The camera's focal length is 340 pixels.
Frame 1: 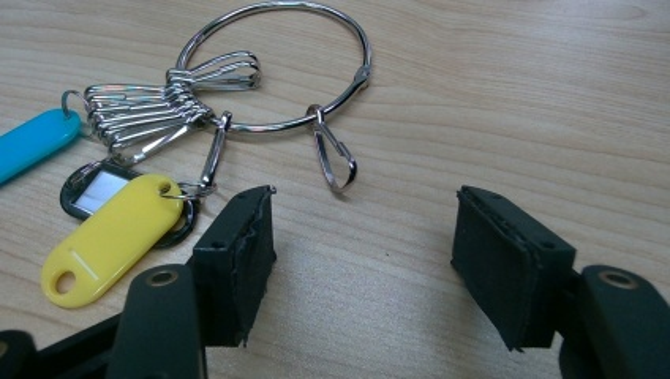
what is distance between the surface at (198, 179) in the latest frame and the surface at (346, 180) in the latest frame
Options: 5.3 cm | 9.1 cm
5.3 cm

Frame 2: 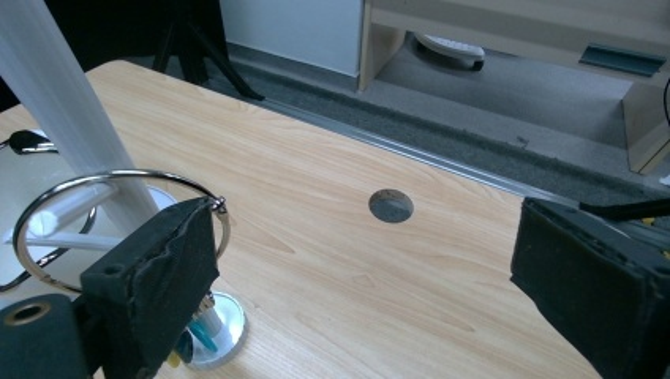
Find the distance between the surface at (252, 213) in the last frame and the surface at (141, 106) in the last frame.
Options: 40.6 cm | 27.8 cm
27.8 cm

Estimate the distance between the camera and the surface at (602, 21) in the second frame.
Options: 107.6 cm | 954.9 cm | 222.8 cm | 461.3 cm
107.6 cm

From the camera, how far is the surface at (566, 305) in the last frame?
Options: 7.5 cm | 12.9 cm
7.5 cm

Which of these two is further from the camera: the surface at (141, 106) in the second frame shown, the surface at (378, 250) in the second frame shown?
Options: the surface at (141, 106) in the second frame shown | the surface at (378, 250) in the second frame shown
the surface at (141, 106) in the second frame shown

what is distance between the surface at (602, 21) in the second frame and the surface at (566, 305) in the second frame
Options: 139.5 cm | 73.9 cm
139.5 cm

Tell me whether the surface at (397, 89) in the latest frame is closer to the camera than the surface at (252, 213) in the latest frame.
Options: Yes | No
No

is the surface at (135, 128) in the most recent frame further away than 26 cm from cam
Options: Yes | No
Yes

